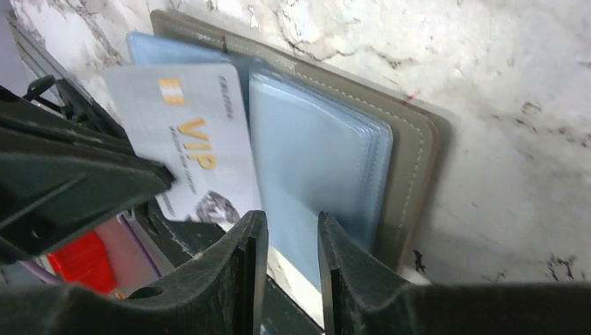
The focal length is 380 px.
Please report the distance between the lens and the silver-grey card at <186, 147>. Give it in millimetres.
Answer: 166mm.
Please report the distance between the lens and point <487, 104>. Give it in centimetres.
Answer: 9.6cm.
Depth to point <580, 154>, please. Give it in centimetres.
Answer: 8.4cm.
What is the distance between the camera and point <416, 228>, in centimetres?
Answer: 12.9cm.
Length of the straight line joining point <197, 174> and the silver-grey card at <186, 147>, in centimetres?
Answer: 1.5cm.
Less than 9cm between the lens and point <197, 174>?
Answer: No.
